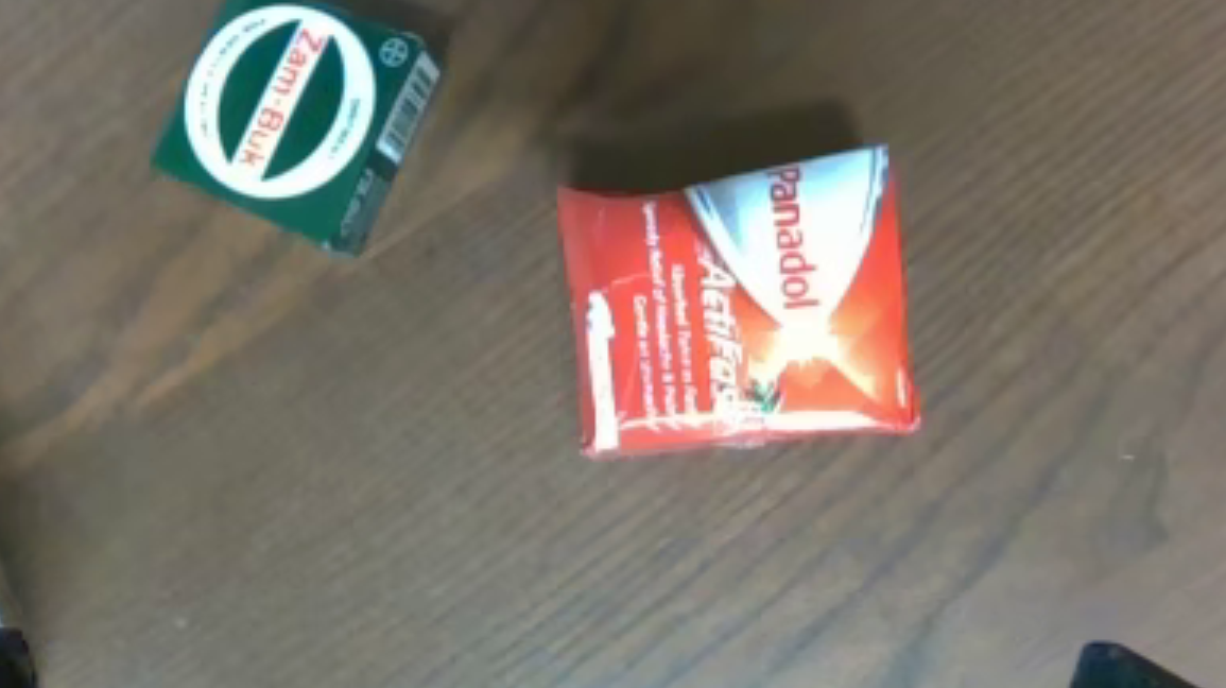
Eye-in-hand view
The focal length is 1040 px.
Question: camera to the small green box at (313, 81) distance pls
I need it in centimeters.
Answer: 28.6

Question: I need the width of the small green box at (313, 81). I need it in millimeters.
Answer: 64

